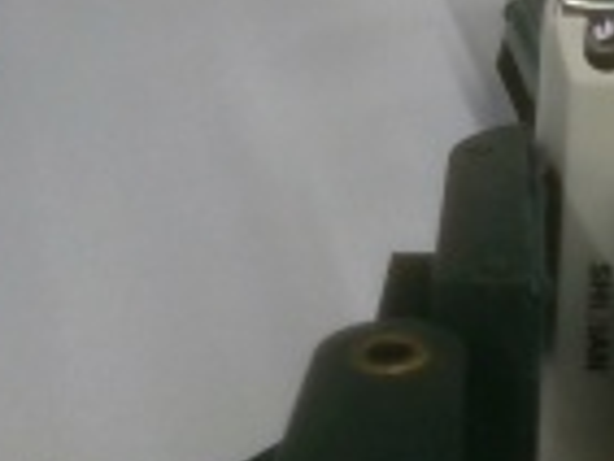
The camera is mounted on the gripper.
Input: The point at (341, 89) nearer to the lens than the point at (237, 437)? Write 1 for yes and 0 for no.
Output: 0
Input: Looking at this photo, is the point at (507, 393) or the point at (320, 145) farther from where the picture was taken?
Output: Probably the point at (320, 145).
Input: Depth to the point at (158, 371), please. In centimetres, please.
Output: Approximately 20.2cm.
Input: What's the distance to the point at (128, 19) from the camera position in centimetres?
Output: It's roughly 25.0cm from the lens.
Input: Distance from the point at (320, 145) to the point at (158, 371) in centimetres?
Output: I get 6.2cm.
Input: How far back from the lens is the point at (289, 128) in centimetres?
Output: Roughly 22.9cm from the viewpoint.
